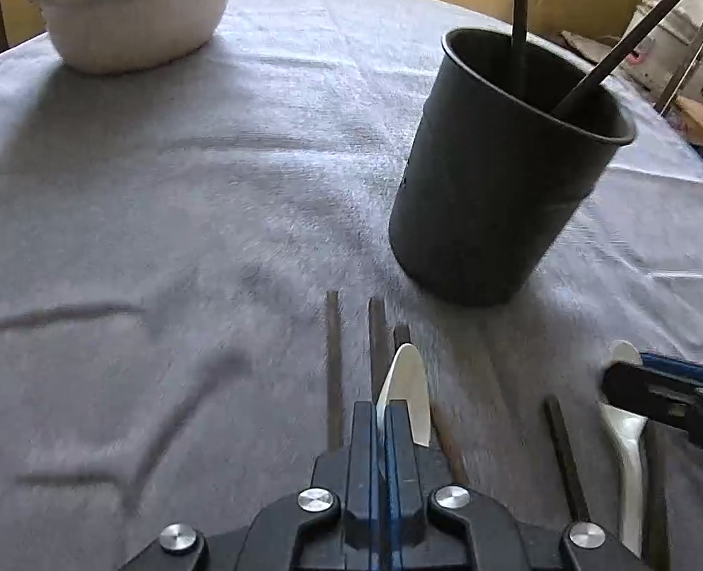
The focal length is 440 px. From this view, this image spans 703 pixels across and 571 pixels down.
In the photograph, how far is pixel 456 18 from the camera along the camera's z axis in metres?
0.462

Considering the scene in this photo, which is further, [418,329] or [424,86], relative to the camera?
[424,86]

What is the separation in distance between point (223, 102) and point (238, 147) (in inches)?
2.09

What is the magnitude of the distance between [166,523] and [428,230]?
5.86 inches

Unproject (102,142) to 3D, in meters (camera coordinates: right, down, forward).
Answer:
(-0.151, -0.087, 0.223)

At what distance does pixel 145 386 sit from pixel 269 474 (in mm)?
57

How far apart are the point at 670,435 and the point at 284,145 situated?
26.5 cm

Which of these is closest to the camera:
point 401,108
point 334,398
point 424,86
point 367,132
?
point 334,398

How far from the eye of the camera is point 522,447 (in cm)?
15.7

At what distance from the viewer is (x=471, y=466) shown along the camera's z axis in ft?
0.493

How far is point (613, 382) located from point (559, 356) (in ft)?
0.123

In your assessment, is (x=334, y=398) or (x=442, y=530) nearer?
(x=442, y=530)

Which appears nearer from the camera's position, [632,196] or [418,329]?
[418,329]

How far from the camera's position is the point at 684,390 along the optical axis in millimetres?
124

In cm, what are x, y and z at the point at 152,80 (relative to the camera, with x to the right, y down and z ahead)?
(-14.7, -15.0, 27.0)

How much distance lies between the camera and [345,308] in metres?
0.183

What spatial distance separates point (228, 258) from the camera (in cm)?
18.8

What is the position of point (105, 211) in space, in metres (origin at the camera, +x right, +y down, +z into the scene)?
(-0.124, -0.038, 0.193)

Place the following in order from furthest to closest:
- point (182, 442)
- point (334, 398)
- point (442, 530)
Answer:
point (334, 398) > point (182, 442) > point (442, 530)

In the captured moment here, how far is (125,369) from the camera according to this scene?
0.150m

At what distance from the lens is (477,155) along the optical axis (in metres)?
0.139

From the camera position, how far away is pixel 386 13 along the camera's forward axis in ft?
1.384

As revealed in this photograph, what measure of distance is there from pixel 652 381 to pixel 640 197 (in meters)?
0.221
